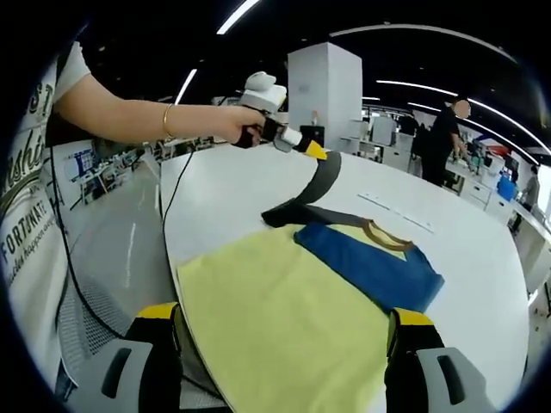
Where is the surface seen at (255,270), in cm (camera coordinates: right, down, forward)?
(-4.7, 8.0, 30.2)

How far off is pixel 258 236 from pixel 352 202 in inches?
12.22

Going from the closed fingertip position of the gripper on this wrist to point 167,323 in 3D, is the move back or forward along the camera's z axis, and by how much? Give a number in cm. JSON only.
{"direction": "back", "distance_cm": 5.8}

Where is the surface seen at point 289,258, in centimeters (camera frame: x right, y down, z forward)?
(1.3, 6.3, 32.6)

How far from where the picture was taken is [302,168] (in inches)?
32.98

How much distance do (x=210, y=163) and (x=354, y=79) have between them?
311.9 cm

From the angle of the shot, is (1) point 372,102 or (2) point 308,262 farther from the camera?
(1) point 372,102

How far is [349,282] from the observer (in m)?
0.274

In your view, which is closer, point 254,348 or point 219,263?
point 254,348

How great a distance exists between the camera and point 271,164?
0.904 meters

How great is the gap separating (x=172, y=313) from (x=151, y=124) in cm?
27.5

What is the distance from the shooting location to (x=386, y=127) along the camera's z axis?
6.197 ft

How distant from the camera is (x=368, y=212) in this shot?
1.558 feet

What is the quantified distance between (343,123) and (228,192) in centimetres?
284.5

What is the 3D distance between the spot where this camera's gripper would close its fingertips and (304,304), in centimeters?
13.4

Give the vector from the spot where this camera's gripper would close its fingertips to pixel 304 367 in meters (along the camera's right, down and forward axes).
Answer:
(0.014, 0.114, 0.036)

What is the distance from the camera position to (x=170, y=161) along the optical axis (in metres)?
1.289

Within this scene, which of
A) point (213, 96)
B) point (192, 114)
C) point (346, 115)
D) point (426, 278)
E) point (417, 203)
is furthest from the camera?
point (213, 96)

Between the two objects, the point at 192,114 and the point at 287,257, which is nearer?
the point at 192,114

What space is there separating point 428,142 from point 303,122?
6.747 ft

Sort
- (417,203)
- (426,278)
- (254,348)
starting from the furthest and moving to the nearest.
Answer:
1. (417,203)
2. (426,278)
3. (254,348)

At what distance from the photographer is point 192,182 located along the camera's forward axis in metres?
0.722

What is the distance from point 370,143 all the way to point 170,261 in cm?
260.9

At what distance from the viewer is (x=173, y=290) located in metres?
0.262

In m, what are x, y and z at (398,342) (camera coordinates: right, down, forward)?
(0.054, 0.056, 0.060)

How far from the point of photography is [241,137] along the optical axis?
0.895ft

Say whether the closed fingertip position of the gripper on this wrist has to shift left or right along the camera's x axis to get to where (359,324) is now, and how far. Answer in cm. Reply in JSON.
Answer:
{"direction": "right", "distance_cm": 9.4}
